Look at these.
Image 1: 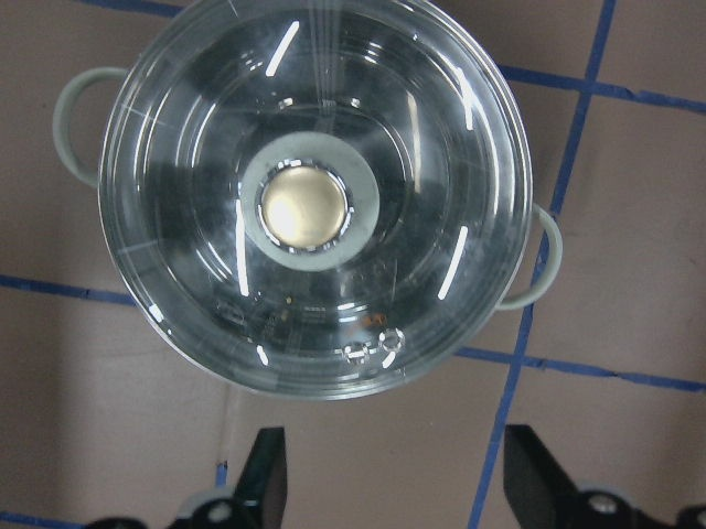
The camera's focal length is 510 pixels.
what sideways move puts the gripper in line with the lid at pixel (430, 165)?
Right by 3.3 cm
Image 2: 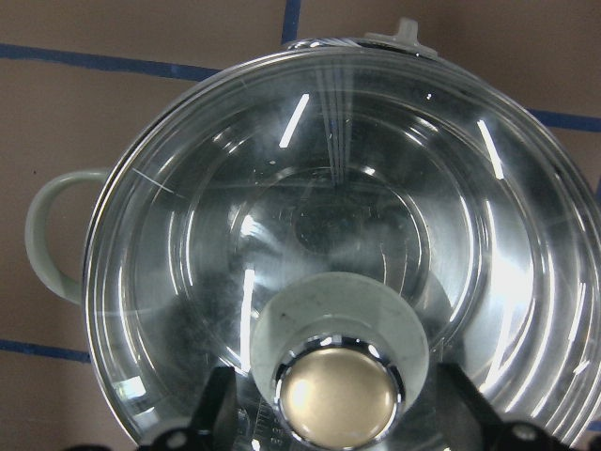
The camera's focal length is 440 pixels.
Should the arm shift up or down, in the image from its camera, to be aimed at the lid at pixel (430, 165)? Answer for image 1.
Up
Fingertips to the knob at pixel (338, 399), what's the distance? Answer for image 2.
Roughly 1.7 cm
